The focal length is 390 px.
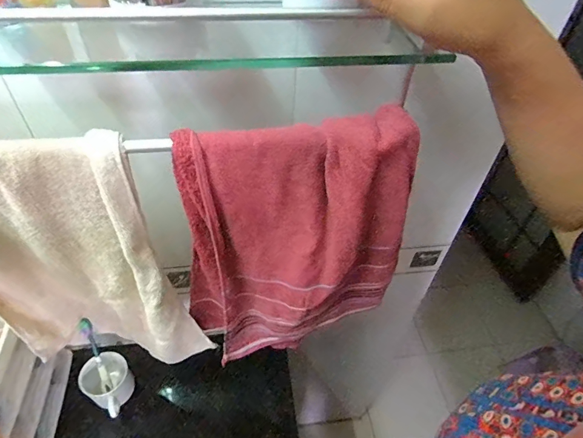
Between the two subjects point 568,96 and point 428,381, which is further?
point 428,381

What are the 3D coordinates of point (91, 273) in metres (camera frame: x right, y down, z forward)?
(-0.239, 0.065, 0.469)

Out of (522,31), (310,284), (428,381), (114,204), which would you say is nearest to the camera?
(522,31)

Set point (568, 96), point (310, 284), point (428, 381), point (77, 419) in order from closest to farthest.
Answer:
point (568, 96) < point (310, 284) < point (77, 419) < point (428, 381)

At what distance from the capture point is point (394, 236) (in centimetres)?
44.5

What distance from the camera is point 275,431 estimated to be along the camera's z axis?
714 millimetres

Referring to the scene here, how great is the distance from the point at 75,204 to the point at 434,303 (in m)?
1.519

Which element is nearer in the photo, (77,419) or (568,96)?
(568,96)

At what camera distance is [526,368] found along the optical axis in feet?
4.976

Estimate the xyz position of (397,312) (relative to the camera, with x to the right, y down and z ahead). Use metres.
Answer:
(0.432, 0.381, 1.600)

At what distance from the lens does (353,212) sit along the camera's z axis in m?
0.385

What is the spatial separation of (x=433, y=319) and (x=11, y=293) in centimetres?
148.3

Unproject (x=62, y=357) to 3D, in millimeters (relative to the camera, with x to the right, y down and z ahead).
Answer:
(-443, 267, 760)

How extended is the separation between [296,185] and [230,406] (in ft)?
1.769

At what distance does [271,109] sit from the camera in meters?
0.455

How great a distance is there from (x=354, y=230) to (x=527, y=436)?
0.212 m

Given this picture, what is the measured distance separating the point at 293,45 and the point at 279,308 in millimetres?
317

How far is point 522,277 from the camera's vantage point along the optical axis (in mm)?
1554

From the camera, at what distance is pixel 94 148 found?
32.9 centimetres

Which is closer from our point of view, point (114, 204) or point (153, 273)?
point (114, 204)

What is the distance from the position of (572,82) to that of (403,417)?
58.82 inches

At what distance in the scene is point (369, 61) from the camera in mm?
296

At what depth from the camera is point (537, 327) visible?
61.23 inches
